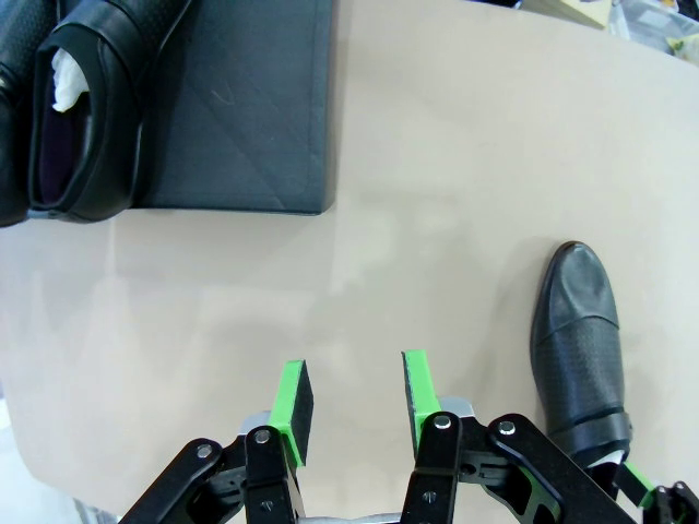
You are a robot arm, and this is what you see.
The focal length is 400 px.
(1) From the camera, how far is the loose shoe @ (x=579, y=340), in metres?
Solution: 0.281
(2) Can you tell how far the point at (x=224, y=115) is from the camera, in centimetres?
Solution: 25.7
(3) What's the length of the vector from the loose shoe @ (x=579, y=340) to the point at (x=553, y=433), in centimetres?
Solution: 8.1
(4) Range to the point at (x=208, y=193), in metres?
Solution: 0.276
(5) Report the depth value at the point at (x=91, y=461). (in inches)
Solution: 14.5
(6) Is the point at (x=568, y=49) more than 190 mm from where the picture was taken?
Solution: yep
